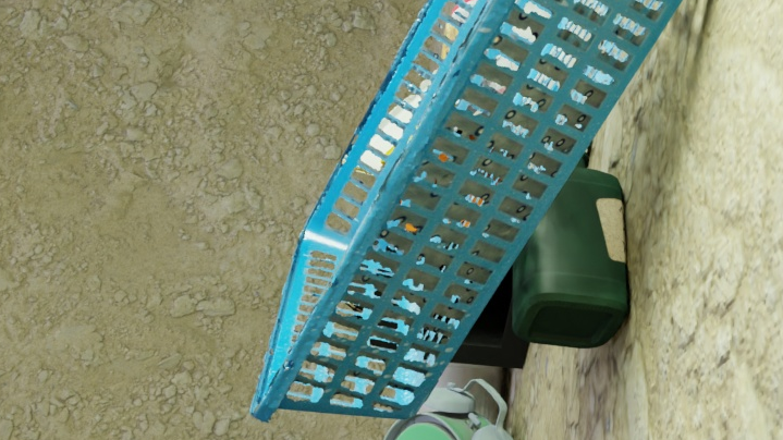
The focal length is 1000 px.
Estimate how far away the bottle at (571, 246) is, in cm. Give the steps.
Edges: (578, 167), (577, 348)
Real size ≈ 10.9 cm
Apparent size = √((578 - 577)² + (348 - 167)²) = 181 px
Depth = focal length · real size / apparent size = 1000 · 10.9 / 181 = 60.2 cm
